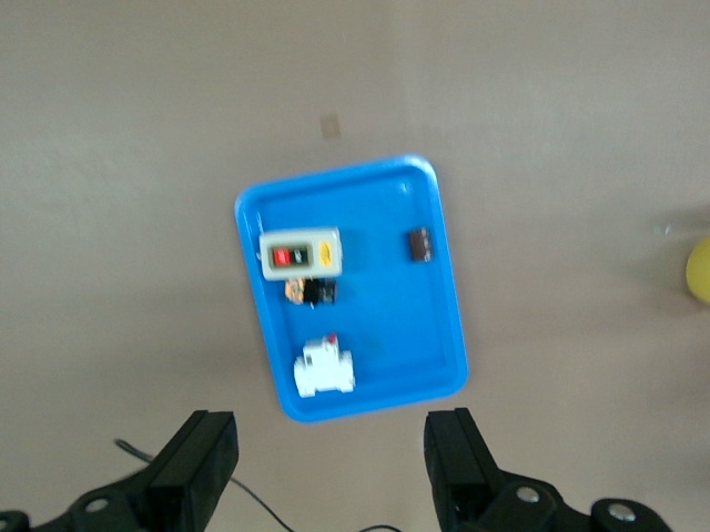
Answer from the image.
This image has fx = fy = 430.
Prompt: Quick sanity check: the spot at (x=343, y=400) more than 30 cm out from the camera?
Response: Yes.

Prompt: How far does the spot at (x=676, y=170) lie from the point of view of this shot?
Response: 57.6 cm.

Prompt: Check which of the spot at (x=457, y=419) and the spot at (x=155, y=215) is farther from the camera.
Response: The spot at (x=155, y=215).

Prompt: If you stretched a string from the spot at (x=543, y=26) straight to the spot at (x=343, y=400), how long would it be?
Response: 56.0 cm.

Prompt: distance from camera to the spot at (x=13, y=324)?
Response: 59.4 cm.

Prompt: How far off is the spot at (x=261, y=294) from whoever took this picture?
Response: 56.6 cm.

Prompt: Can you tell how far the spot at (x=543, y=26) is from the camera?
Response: 54.3 cm.

